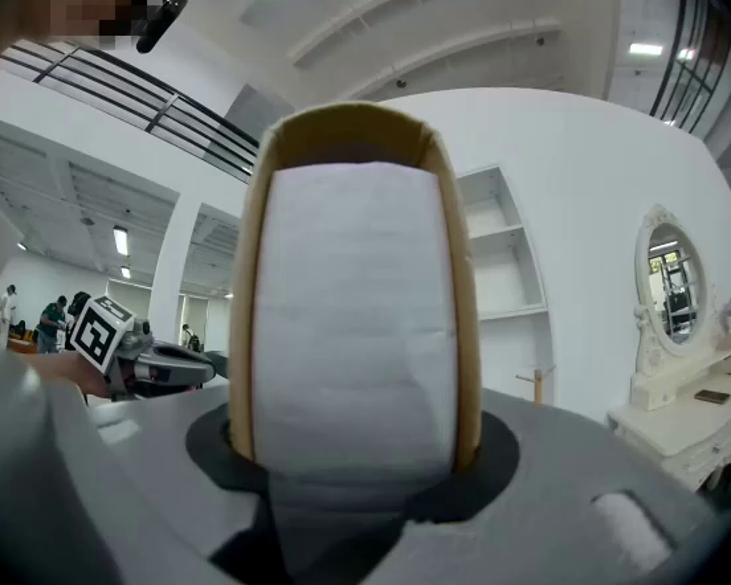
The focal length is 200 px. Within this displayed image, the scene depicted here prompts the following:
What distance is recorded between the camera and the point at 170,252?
108.8 centimetres

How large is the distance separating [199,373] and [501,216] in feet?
3.996

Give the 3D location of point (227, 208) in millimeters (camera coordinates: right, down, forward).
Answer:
(-1342, -807, 1581)

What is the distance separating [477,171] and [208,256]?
344.5cm

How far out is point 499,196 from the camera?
833 millimetres

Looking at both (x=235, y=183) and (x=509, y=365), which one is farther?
(x=235, y=183)

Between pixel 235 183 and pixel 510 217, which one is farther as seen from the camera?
pixel 235 183

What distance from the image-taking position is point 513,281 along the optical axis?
81.5cm

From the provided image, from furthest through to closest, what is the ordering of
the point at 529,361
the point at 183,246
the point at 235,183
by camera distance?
the point at 235,183, the point at 183,246, the point at 529,361

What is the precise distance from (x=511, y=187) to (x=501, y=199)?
195mm

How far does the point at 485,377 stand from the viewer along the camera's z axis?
824mm

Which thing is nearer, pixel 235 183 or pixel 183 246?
pixel 183 246

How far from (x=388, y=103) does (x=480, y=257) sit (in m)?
1.597

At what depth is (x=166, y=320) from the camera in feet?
3.436

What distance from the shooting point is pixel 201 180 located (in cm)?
132.7

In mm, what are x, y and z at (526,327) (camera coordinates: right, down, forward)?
(712, 164, 762)

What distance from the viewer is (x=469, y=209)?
954 mm

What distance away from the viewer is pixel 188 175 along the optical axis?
1.206 metres

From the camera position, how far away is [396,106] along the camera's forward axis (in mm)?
1297

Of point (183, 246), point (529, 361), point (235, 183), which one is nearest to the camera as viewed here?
point (529, 361)

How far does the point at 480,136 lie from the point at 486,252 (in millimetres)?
783

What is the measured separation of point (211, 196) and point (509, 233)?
222.4 centimetres

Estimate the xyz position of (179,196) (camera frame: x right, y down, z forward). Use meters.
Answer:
(-1.540, -0.778, 1.148)
